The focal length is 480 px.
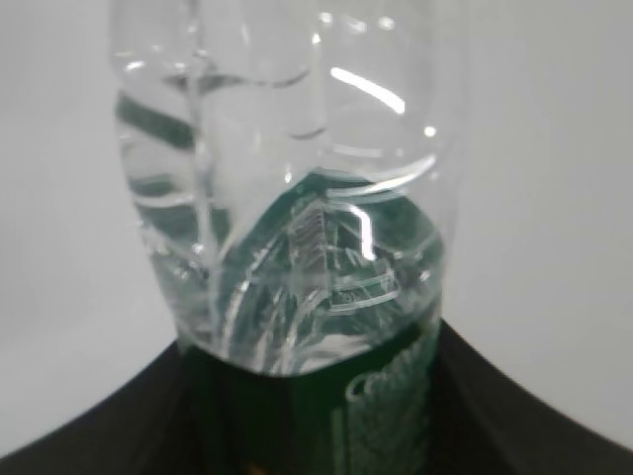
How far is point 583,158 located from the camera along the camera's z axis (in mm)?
249

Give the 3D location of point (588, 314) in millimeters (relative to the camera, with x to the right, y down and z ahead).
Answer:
(138, 48, 250)

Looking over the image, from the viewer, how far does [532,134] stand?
0.247m

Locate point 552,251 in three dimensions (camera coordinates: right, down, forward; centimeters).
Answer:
(11.9, 1.6, 24.9)

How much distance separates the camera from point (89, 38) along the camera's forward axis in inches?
8.80

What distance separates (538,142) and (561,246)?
0.055 metres

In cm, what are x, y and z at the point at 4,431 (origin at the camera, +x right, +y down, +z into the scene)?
(-14.6, 9.9, 22.6)

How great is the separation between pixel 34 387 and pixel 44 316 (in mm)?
33

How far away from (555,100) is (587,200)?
0.054 metres

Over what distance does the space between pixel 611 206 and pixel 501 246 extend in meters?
0.061

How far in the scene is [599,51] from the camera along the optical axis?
24.9 cm

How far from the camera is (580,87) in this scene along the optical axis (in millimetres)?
248

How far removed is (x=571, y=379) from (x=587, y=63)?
0.161 m

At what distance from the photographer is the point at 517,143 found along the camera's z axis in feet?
0.810

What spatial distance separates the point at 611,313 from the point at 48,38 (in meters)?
0.302

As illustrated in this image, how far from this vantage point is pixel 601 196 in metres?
0.250

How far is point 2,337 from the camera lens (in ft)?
0.726

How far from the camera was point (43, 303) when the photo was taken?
0.731 feet
